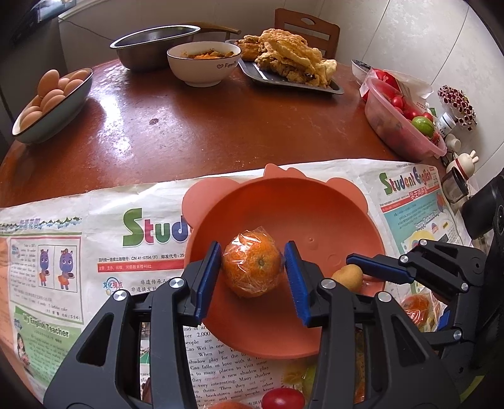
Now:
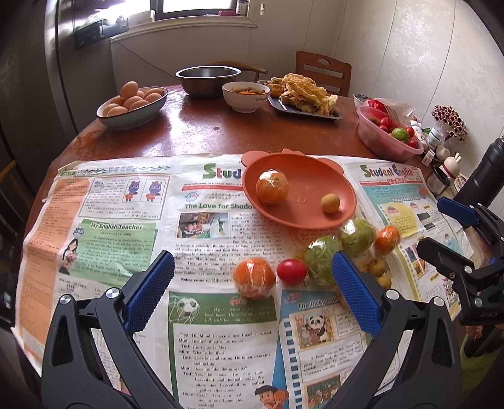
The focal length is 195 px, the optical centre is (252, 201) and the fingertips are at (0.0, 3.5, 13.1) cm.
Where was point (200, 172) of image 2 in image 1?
[119, 231]
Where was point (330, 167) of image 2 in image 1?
[346, 198]
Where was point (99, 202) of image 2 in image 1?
[20, 282]
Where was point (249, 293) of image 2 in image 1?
out of view
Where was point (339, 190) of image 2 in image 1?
[359, 240]
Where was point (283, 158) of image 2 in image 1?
[265, 187]
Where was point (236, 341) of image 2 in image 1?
out of view
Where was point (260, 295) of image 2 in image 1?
out of view
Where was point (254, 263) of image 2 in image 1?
out of view
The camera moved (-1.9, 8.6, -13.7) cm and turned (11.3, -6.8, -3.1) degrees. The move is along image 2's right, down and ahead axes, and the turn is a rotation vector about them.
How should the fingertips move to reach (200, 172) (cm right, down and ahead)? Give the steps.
Match in image 1: (119, 231)
Lens distortion: large, but it has little effect on this depth
Corrected for the turn = (119, 231) rotated by (-11.3, 6.8, 3.1) degrees = (143, 262)
Parallax in y = 262 - 172 = 90 px
Pixels from centre = 262 - 201 = 61 px
Depth = (focal length × move down - pixels from centre × move ahead) / parallax = (195 × 8.6 - 61 × (-13.7)) / 90 = (1677 - (-835.7)) / 90 = 2512.7 / 90 = 27.9 cm
Right of the camera ≈ -7.7 cm
Down from the camera ≈ -4.3 cm
Offset = (right, down, depth) - fingertips = (-7.7, -4.3, 27.9) - (0.0, 3.5, 13.1) = (-7.7, -7.8, 14.8) cm
Would closing now pinch that exact spot? no
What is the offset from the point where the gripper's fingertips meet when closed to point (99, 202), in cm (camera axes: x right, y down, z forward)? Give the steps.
Match in image 1: (20, 282)
Lens distortion: too large to triangulate
Depth ≈ 21.7 cm
Right of the camera ≈ -22.0 cm
Down from the camera ≈ 0.2 cm
Offset = (right, down, depth) - fingertips = (-22.0, 0.2, 21.7) - (0.0, 3.5, 13.1) = (-22.0, -3.3, 8.6) cm
Would closing now pinch that exact spot? no
